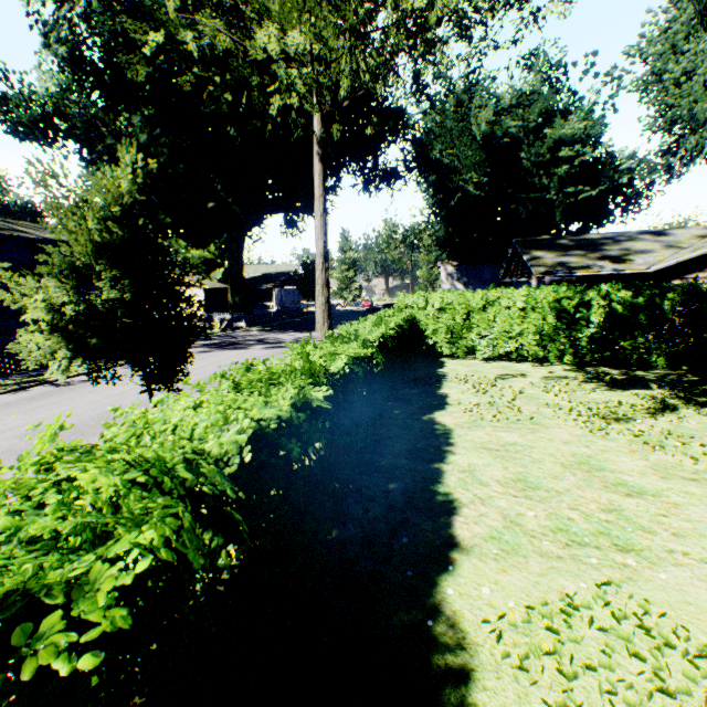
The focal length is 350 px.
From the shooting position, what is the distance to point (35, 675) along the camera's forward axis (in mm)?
1179

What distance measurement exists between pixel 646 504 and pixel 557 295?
9.97 m

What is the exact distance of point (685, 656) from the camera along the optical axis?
2.92 metres

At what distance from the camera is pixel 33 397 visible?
12.1 metres

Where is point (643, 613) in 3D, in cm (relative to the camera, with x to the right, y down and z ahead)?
(269, 242, 329)

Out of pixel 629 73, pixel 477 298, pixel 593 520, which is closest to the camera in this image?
pixel 593 520

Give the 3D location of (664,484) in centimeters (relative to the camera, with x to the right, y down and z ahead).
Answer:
(476, 200, 541)

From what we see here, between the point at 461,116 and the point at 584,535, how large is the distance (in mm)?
43897

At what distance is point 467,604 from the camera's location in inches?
137

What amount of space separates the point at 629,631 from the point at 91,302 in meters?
7.52

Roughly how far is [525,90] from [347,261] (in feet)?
128

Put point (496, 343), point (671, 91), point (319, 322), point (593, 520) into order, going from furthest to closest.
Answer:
point (671, 91) > point (319, 322) > point (496, 343) > point (593, 520)

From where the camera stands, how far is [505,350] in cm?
1398

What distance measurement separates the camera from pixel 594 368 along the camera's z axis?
42.5ft

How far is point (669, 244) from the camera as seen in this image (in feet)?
56.5

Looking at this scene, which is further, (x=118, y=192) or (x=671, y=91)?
(x=671, y=91)

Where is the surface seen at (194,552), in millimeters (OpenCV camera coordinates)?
(-692, 870, 1543)

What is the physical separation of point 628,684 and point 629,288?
12916mm

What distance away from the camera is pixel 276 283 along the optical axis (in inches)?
2133

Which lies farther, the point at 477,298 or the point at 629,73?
the point at 629,73

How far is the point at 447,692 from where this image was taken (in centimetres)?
273

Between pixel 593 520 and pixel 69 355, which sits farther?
pixel 69 355

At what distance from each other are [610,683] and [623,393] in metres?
9.15
